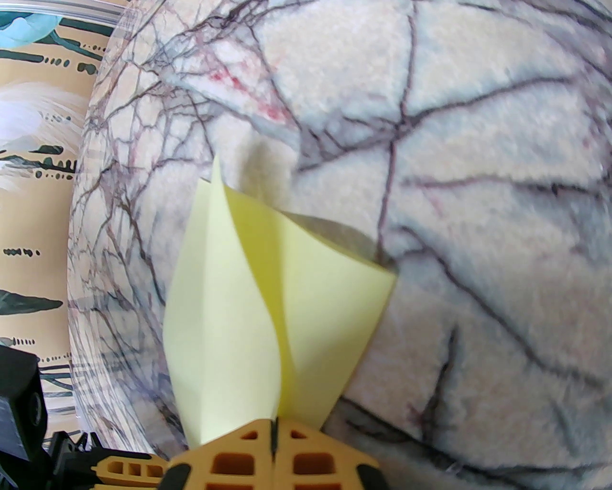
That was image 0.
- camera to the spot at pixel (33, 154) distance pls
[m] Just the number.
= 0.424
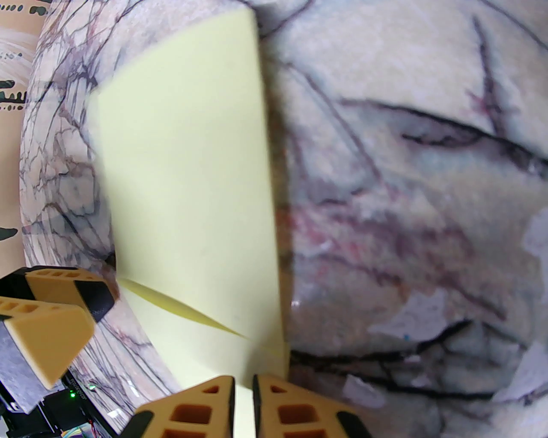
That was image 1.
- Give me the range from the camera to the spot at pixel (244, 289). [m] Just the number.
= 0.088
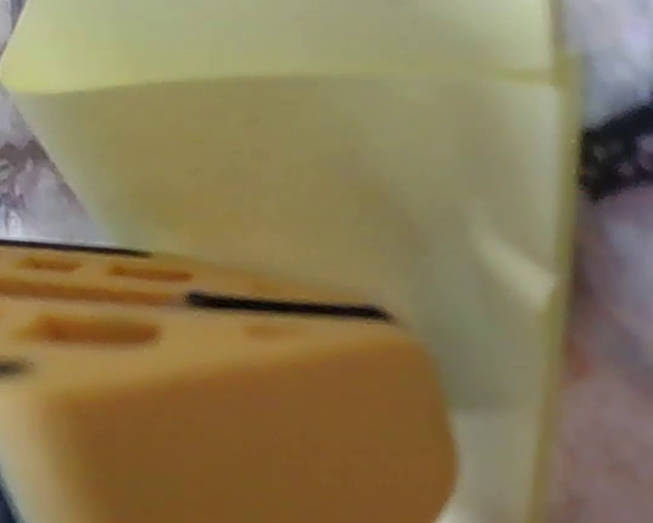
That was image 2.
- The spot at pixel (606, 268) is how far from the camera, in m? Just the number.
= 0.067
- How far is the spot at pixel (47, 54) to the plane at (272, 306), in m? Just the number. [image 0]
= 0.628
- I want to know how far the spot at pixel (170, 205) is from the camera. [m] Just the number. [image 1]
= 0.105
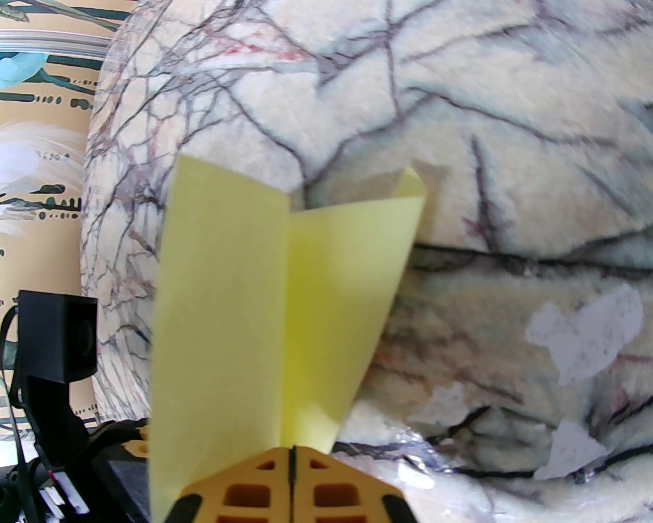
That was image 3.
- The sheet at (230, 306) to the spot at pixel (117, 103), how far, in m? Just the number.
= 0.370
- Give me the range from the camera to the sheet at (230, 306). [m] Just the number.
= 0.078
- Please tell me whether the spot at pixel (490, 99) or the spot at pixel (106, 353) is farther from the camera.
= spot at pixel (106, 353)
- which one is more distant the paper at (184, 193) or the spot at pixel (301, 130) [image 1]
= paper at (184, 193)
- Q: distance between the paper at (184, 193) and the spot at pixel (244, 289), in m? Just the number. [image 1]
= 0.039
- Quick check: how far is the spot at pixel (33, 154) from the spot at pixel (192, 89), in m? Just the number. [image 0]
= 0.485
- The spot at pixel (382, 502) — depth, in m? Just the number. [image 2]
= 0.062
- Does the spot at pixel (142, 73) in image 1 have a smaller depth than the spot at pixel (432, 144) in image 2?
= no
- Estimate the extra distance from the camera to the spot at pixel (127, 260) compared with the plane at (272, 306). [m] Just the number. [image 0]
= 0.108
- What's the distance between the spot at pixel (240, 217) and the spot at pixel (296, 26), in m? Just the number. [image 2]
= 0.023
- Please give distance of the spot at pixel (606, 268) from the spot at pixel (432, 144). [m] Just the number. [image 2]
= 0.020
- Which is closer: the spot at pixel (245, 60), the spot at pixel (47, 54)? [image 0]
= spot at pixel (245, 60)
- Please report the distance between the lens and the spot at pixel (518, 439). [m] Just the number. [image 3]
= 0.071
